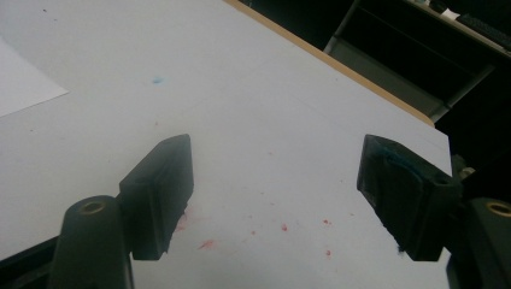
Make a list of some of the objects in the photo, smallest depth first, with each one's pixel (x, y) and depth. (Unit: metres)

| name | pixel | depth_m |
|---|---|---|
| white paper sheet | [22, 86] | 0.194 |
| black keyboard | [485, 29] | 1.141 |

